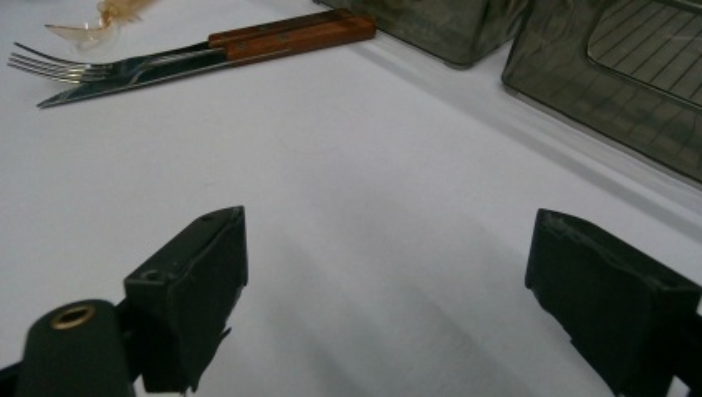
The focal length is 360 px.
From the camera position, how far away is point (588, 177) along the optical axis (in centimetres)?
16.2

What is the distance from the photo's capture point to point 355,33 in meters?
0.234

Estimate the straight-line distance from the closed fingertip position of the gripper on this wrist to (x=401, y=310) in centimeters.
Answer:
3.5

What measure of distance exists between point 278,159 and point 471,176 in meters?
0.089

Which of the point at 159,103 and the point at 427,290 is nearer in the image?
the point at 427,290

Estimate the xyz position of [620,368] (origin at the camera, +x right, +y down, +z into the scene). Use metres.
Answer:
(0.050, 0.032, 0.066)

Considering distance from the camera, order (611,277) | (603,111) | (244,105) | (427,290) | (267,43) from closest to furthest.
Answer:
1. (611,277)
2. (427,290)
3. (603,111)
4. (244,105)
5. (267,43)

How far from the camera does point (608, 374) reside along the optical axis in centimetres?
6.9

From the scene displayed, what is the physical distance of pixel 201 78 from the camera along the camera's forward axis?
0.217 m

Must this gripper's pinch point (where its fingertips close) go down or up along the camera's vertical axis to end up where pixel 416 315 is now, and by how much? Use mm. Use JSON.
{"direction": "down", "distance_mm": 33}

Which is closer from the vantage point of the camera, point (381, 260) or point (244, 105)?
point (381, 260)

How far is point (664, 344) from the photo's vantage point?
0.061 meters

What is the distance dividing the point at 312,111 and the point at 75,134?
4.92 inches

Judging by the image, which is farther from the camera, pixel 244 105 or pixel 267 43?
pixel 267 43

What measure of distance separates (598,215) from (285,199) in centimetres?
13.2

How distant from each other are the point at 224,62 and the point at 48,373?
205 mm

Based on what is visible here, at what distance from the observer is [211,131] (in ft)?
0.611

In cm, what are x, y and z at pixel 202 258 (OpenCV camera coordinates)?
(-2.9, 1.2, 6.9)

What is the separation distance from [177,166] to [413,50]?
158 millimetres

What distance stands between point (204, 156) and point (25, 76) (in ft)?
0.500

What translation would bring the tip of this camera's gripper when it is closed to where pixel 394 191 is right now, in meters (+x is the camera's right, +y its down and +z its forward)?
(0.010, -0.010, 0.045)

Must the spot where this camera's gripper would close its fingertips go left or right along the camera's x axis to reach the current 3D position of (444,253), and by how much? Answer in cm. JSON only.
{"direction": "right", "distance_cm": 2.7}

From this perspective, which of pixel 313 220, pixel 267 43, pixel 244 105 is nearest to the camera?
pixel 313 220

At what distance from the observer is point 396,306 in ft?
0.408

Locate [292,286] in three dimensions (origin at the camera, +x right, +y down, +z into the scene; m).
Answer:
(-0.021, 0.032, 0.130)

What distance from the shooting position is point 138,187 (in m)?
0.162

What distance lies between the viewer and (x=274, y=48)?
224mm
